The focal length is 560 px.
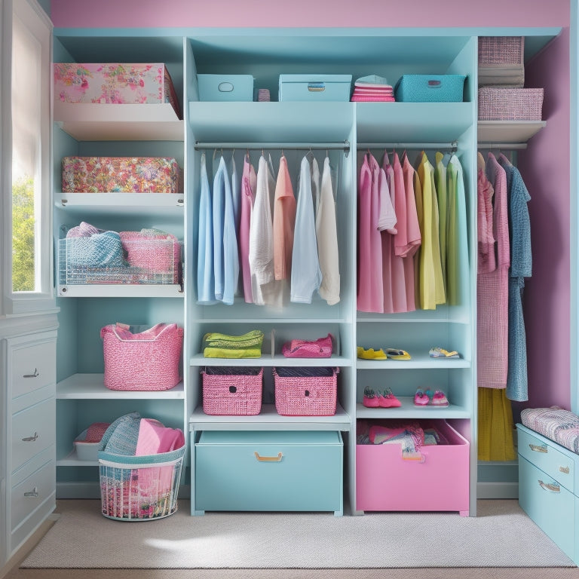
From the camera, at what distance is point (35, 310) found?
2.48 m

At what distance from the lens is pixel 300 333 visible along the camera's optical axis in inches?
128

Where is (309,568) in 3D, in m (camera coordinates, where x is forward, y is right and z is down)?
(2.24, 0.08, 1.12)

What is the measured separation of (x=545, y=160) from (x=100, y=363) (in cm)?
270

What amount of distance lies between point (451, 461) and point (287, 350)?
1.00m

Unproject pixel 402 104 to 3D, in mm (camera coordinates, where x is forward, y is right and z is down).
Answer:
(2758, 558, -916)

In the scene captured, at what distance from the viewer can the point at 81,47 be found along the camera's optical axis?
2.92 metres

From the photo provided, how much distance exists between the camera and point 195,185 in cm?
301

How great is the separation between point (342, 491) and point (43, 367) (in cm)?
154

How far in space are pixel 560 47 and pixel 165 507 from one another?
9.94ft

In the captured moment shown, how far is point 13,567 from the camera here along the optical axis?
7.34 ft

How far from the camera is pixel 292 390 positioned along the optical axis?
9.35 feet

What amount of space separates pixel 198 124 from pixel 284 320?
3.72 ft

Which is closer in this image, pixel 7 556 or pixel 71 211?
pixel 7 556

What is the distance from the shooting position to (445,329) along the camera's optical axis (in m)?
3.26

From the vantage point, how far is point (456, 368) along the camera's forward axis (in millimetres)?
2994

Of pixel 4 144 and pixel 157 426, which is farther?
pixel 157 426

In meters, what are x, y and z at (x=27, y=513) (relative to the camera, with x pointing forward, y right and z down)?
(2.39, -1.13, 0.96)

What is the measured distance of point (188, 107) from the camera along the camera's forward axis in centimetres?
280

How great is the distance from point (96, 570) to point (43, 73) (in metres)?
2.26

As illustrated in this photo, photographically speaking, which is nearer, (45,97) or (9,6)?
(9,6)
